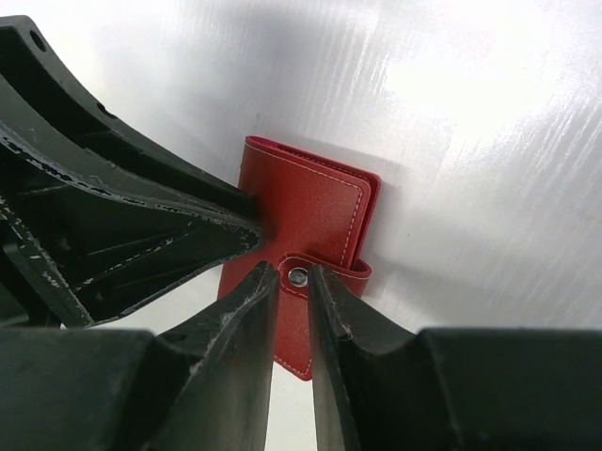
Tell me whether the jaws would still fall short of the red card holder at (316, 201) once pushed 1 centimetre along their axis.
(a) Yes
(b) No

(a)

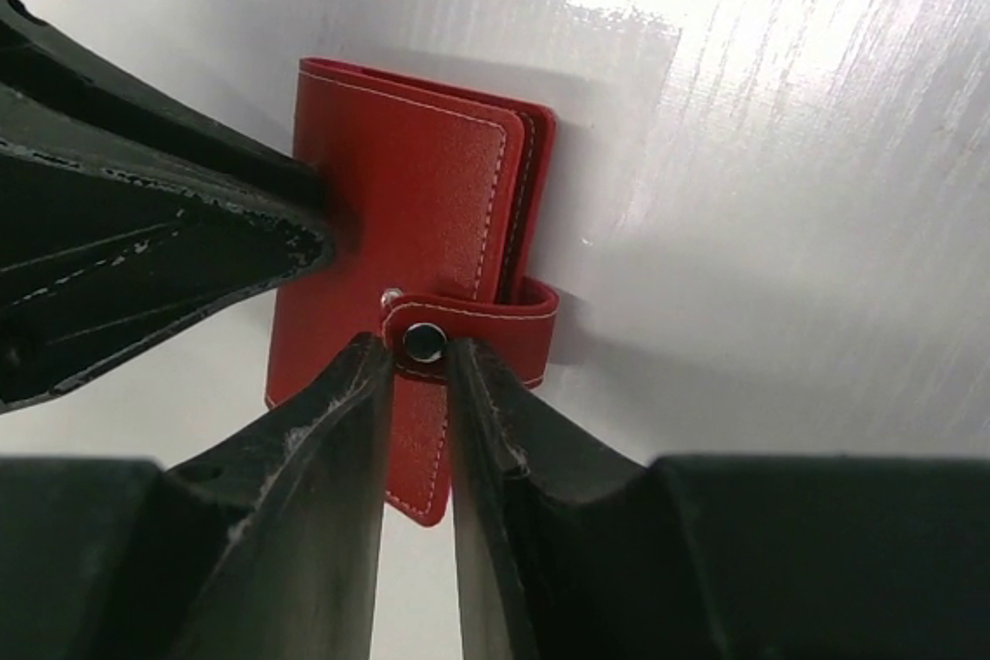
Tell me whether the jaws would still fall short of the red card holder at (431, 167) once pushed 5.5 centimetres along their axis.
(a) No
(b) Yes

(a)

